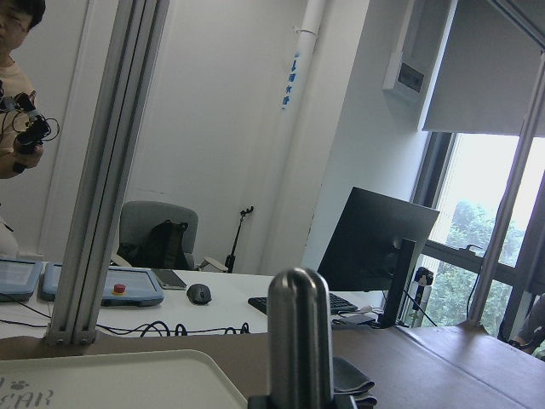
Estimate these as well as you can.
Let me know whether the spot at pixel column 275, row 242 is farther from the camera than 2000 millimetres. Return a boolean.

true

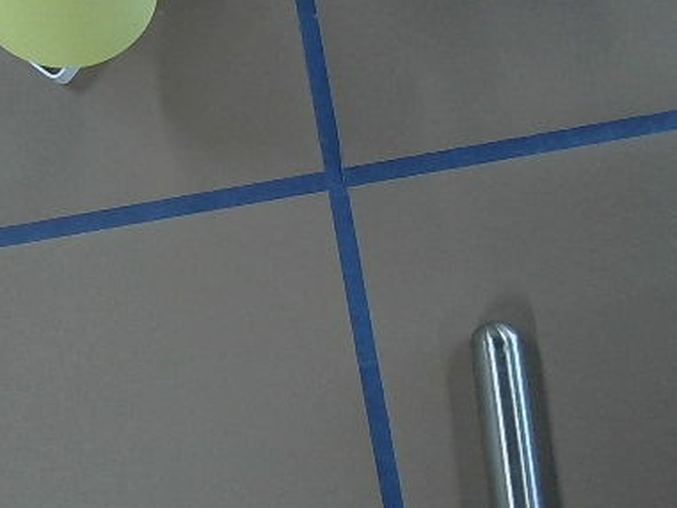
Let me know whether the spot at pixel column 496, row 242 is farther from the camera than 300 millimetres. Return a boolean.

true

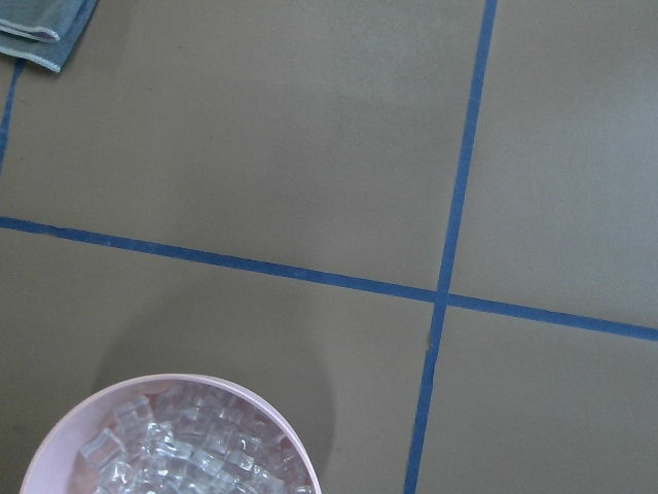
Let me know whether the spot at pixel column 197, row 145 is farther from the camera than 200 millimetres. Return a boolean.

true

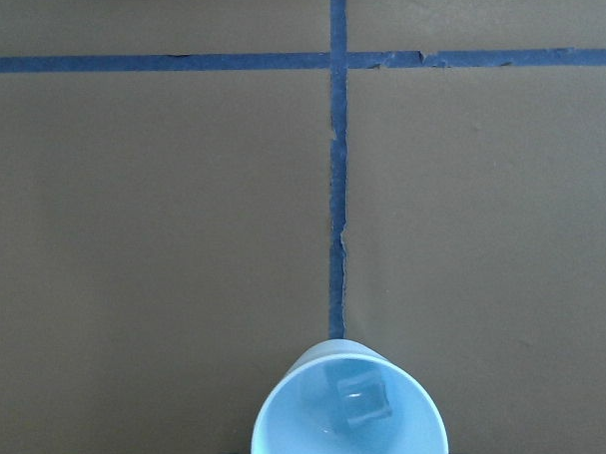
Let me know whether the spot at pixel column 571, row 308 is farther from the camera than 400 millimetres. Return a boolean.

false

